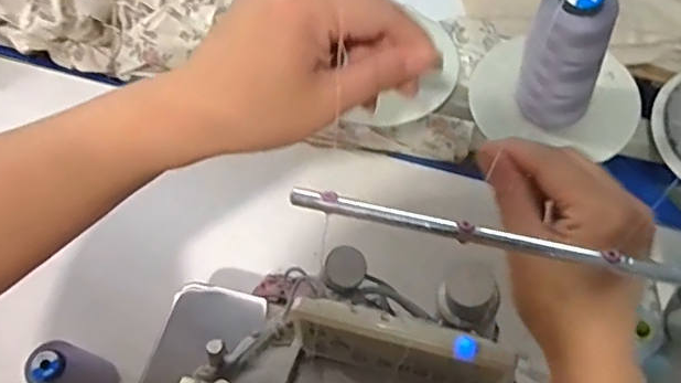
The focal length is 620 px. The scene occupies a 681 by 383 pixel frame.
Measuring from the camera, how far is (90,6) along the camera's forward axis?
2.766ft

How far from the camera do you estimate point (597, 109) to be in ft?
1.480

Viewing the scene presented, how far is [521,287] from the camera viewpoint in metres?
0.302

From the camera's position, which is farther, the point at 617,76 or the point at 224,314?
the point at 224,314

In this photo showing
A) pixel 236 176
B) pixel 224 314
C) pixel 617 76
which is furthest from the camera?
pixel 236 176

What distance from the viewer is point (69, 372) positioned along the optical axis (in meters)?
0.609

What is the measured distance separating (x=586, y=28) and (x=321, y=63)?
0.607 ft

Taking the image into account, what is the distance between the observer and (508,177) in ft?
1.033

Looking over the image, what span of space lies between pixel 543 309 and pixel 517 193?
6.0 cm

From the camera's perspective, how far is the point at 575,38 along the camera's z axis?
14.80 inches

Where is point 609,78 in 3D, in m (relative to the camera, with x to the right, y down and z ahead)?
(0.205, -0.085, 0.457)

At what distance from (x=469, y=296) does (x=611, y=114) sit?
17.7 cm

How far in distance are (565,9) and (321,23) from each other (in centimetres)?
17.5

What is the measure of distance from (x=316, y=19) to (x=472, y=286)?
0.289 metres

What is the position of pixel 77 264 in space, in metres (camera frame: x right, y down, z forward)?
(-0.322, 0.090, 0.804)

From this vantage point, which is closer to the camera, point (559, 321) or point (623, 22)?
point (559, 321)

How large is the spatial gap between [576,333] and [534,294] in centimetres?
2.6

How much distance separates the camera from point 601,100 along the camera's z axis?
0.454 meters

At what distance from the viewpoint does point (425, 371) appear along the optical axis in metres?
0.439

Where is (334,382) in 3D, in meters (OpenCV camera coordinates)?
(-0.003, 0.144, 0.473)

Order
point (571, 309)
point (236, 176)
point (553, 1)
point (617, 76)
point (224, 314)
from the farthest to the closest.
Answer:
point (236, 176)
point (224, 314)
point (617, 76)
point (553, 1)
point (571, 309)

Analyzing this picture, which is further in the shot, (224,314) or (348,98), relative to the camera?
(224,314)

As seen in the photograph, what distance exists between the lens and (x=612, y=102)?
449mm
